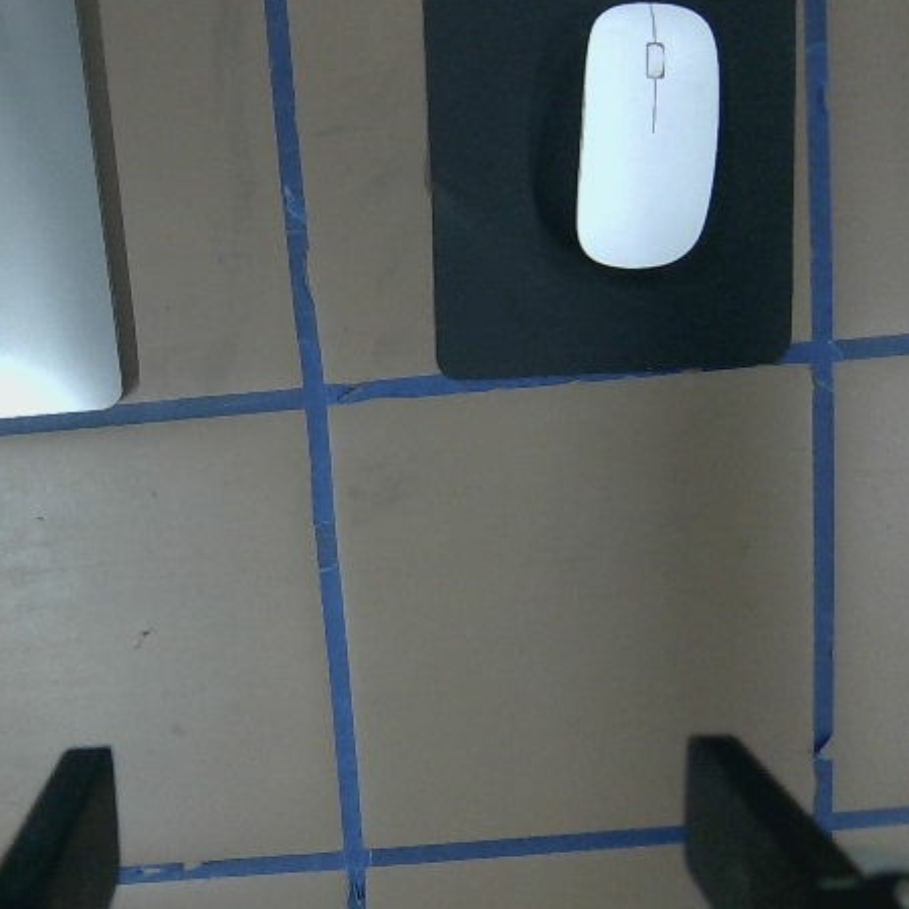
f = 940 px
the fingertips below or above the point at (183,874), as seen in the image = above
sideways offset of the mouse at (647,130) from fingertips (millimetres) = right by 125
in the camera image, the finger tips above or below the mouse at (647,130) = below
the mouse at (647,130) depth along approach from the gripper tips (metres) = 0.260
